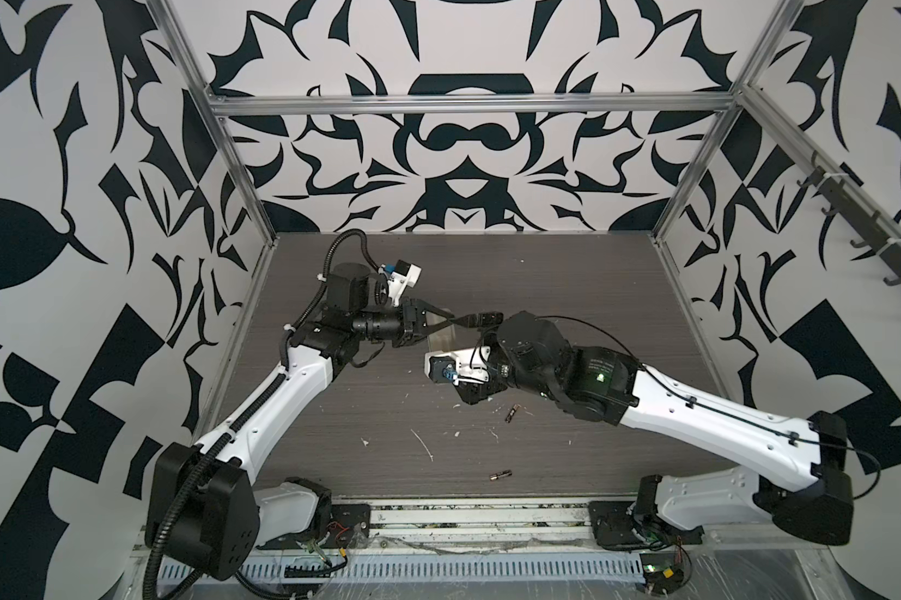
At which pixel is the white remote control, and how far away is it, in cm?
(445, 340), 71.0 cm
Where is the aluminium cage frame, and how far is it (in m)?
(729, 101), 0.935 m
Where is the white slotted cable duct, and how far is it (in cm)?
(573, 568), 71.6 cm
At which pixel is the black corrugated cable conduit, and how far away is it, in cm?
(170, 523), 36.2 cm
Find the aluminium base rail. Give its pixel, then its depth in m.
(430, 524), 0.766 m
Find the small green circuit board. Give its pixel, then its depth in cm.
(663, 573), 71.5 cm
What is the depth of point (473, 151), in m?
1.064
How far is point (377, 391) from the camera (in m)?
0.930
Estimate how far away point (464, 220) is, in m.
1.243
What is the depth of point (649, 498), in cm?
66.5
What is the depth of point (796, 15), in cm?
79.8
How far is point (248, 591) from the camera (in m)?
0.688
